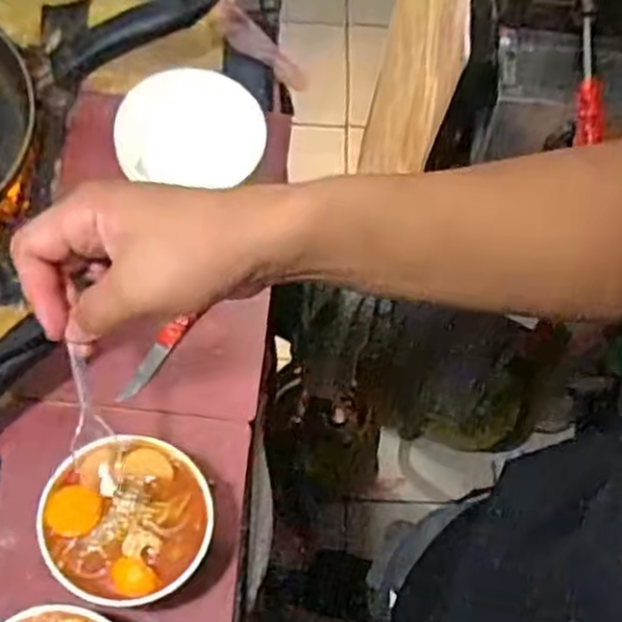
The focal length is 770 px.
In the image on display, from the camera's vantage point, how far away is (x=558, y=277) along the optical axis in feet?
1.437

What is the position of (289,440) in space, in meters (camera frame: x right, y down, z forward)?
(-0.044, 0.262, 1.487)

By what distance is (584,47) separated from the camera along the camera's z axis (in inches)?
32.42

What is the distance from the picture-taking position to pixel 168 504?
1.566 ft

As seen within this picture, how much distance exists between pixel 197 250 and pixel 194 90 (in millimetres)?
260

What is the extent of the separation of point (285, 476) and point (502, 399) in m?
0.443

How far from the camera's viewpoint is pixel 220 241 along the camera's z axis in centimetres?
38.1

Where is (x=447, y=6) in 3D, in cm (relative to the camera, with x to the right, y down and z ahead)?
(14.3, -31.3, 91.4)

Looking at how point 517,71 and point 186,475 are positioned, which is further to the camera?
point 517,71

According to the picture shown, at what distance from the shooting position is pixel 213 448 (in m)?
0.556

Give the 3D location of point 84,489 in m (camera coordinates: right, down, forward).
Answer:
(-0.147, 0.116, 0.474)

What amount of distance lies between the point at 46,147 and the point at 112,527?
0.338 meters

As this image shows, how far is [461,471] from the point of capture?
5.004ft

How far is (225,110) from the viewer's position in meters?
0.600

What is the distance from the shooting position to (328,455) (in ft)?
4.915

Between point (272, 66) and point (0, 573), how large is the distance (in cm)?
48.5

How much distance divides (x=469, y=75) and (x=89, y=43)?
359 millimetres

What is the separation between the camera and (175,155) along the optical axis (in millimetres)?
591

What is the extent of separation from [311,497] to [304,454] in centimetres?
9.0
